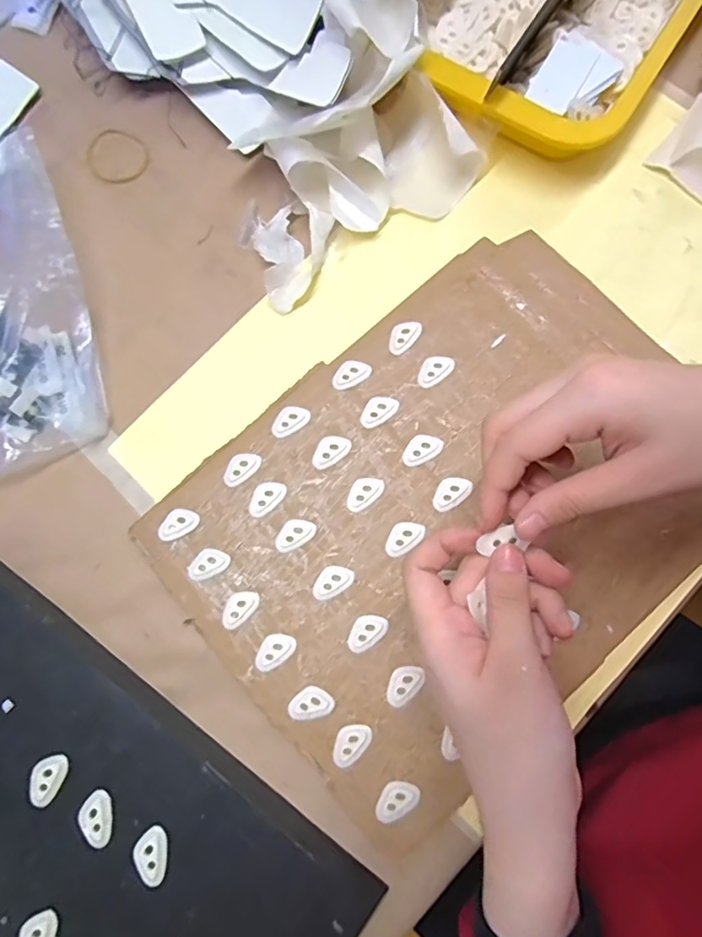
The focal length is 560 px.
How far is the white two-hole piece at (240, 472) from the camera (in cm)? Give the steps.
Opposite edges: (227, 486), (257, 455)
Physical span ≈ 2.7 cm
Apparent span = √((257 − 227)² + (486 − 455)²) = 43 px
Depth = focal length × physical span / apparent span = 560 × 2.7 / 43 = 35.2 cm
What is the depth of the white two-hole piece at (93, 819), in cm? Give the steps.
Opposite edges: (97, 789), (97, 849)
Physical span ≈ 3.1 cm
Apparent span = 849 − 789 = 60 px
Depth = focal length × physical span / apparent span = 560 × 3.1 / 60 = 28.9 cm
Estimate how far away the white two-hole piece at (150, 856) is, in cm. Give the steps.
Opposite edges: (153, 825), (153, 888)
Physical span ≈ 3.2 cm
Apparent span = 888 − 825 = 63 px
Depth = focal length × physical span / apparent span = 560 × 3.2 / 63 = 28.4 cm
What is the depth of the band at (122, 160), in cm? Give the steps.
Opposite edges: (86, 156), (150, 156)
Physical span ≈ 4.6 cm
Apparent span = 150 − 86 = 64 px
Depth = focal length × physical span / apparent span = 560 × 4.6 / 64 = 40.2 cm
